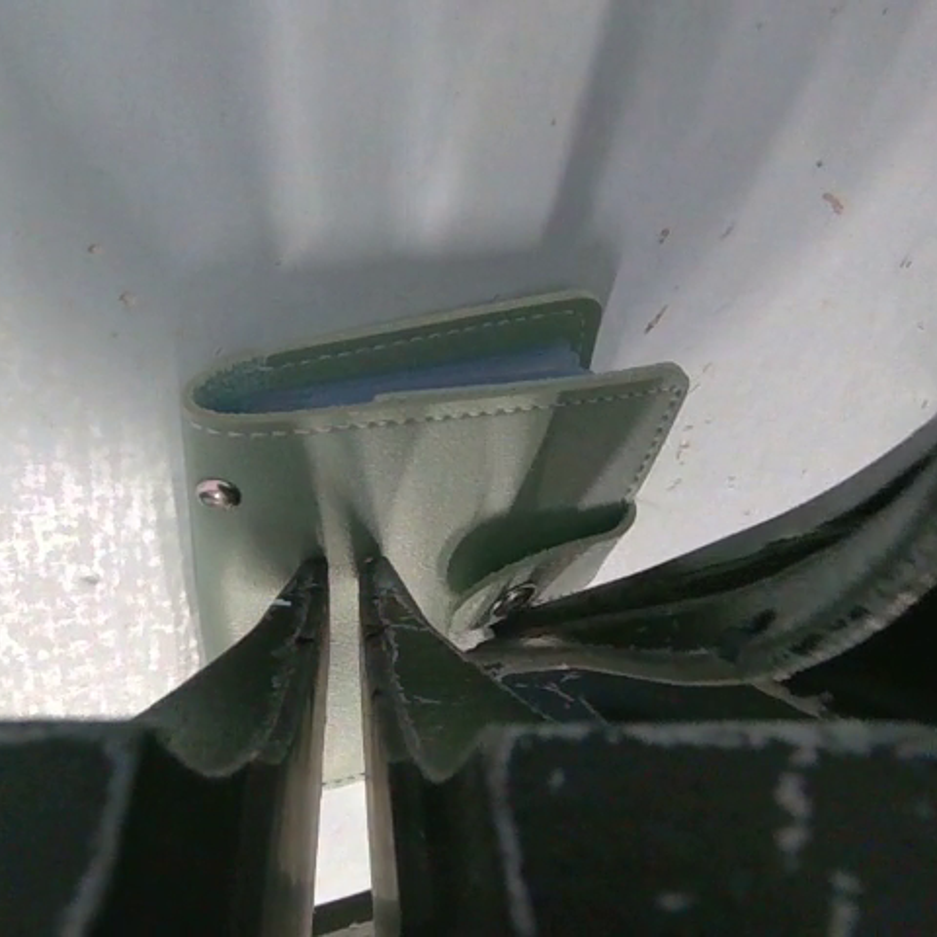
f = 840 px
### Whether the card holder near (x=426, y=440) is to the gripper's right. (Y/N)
Y

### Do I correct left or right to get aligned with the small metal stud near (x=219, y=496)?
Left

